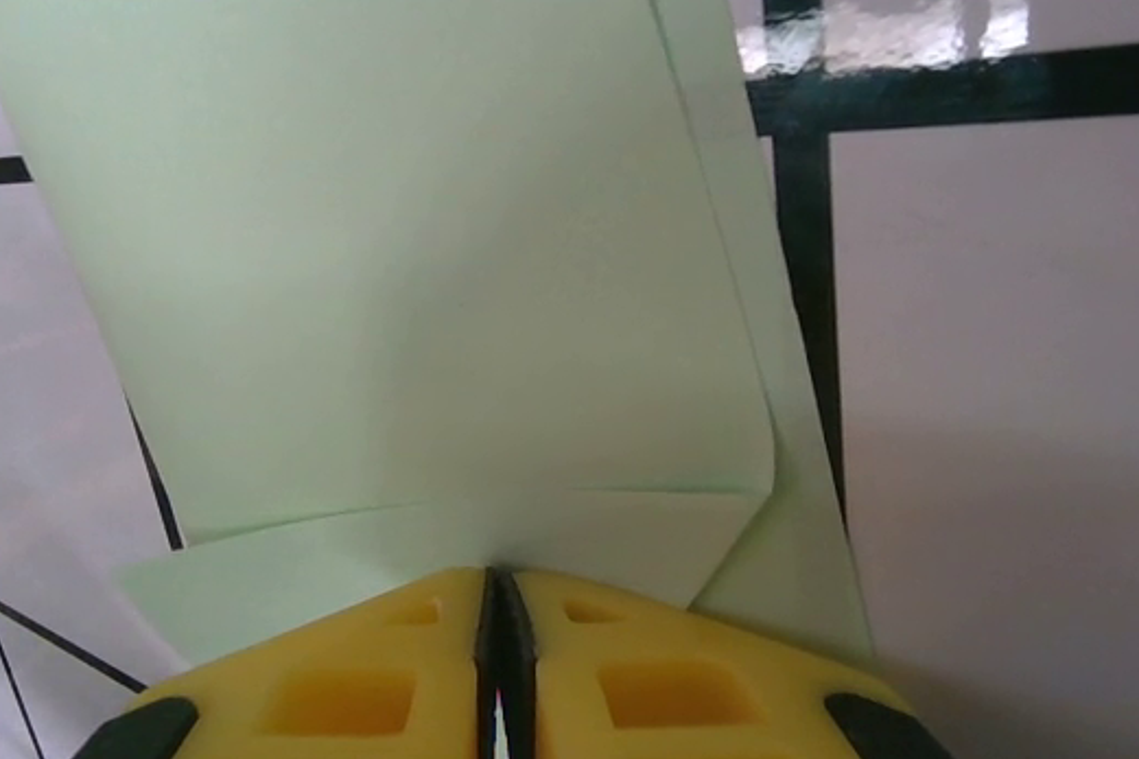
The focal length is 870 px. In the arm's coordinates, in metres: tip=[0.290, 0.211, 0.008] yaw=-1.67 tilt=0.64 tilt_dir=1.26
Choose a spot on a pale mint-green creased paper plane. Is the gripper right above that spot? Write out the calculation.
Pale mint-green creased paper plane: at (320, 40)
Going straight down, the gripper lands at: (512, 608)
Gap right in the image ~ -0.019 m
Gap up in the image ~ 0.058 m
Image right, in the arm's axes = (cos(yaw), sin(yaw)) = (cos(-1.67), sin(-1.67)) = (-0.099, -0.995)
Image up, in the arm's axes = (-sin(yaw), cos(yaw)) = (0.995, -0.099)
Move = gap right * image right + gap up * image up = -0.019 * (-0.099, -0.995) + 0.058 * (0.995, -0.099) = (0.060, 0.013) m
Goal = tip + move = (0.290, 0.211) + (0.060, 0.013) = (0.350, 0.224) m
Distance to move = sqrt(0.060**2 + 0.013**2) = 0.061 m
Lined up (within 0.02 m)? 0.061 >= 0.02, so no
